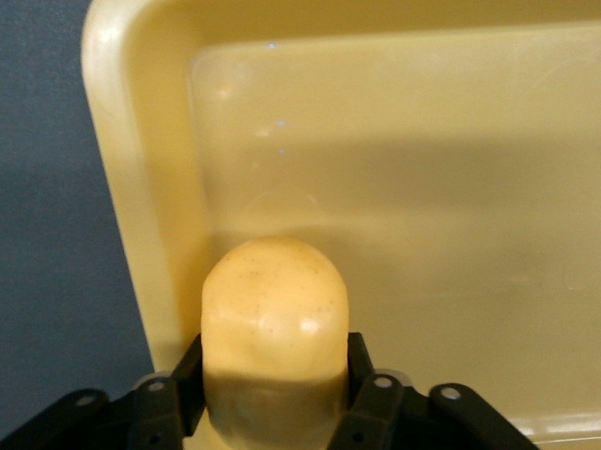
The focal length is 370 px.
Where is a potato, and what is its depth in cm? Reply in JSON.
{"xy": [274, 310], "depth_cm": 11.7}
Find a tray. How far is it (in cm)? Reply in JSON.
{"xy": [423, 187], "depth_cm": 16.2}
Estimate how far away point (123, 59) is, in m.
0.120
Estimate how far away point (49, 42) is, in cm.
13.2
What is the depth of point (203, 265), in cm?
16.3
